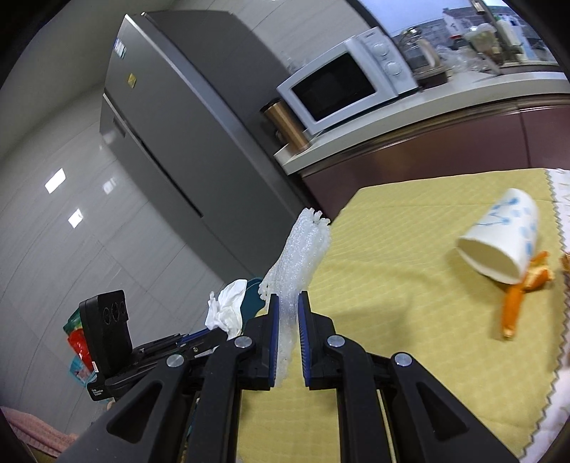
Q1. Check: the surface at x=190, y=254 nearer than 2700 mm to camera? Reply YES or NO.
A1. YES

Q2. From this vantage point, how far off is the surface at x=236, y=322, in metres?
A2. 0.211 m

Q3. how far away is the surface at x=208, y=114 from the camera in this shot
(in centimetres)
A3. 54.5 cm

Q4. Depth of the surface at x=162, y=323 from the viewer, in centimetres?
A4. 116.0 cm

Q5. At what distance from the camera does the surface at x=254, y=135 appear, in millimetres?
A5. 643 mm

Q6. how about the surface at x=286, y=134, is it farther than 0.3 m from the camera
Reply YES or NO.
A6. YES

